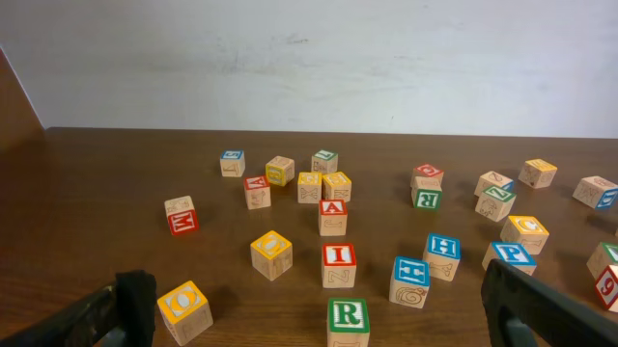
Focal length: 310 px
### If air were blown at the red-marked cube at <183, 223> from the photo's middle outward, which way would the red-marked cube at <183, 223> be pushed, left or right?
Left

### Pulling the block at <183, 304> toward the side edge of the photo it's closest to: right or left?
Left

